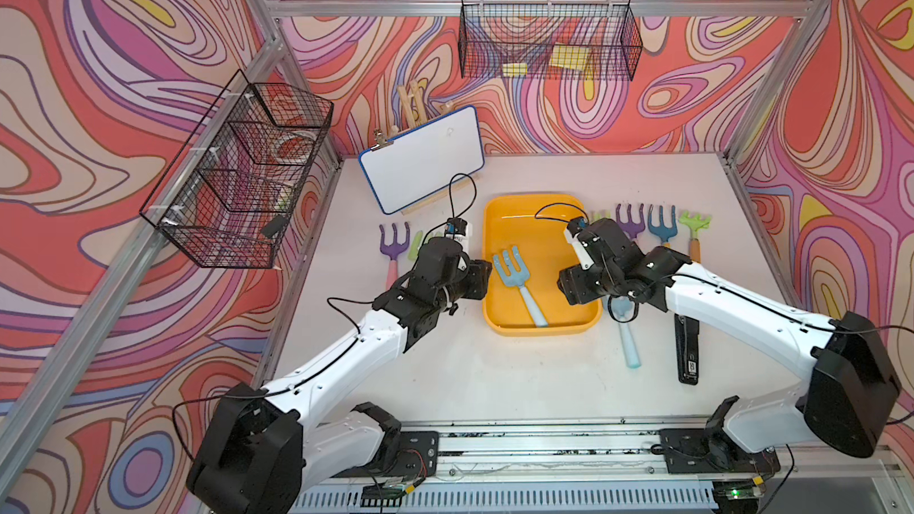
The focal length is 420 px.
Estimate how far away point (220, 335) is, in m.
0.790
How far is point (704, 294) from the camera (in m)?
0.529
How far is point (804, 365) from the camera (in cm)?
44.1
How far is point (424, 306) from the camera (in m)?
0.612
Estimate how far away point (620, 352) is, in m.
0.869
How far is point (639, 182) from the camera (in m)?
1.181
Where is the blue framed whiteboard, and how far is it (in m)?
(395, 170), 0.928 m
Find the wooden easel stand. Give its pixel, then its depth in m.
(411, 109), 0.928 m
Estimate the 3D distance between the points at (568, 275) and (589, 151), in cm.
60.1
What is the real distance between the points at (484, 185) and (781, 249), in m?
0.791
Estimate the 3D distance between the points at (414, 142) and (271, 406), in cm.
60.7
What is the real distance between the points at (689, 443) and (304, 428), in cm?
65.5
